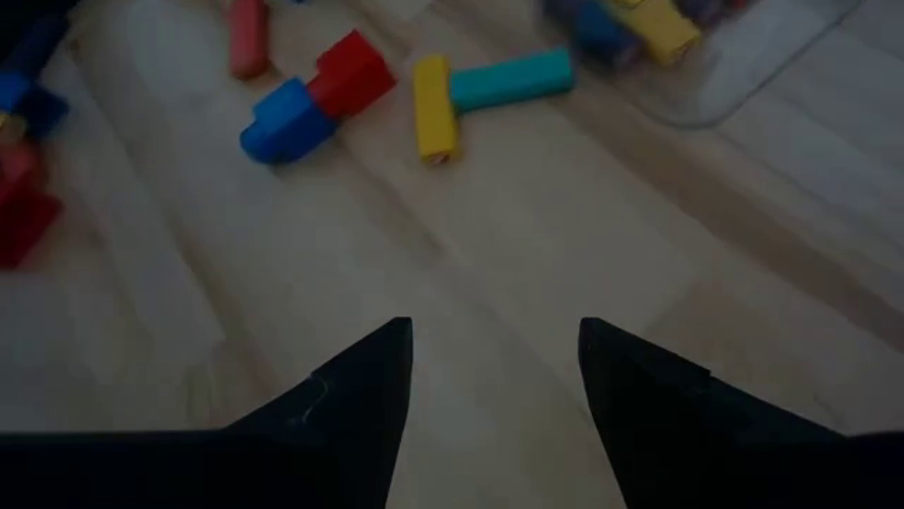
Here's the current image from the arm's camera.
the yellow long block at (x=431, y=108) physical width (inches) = 1.0
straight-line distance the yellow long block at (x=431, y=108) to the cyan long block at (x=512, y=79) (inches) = 2.1
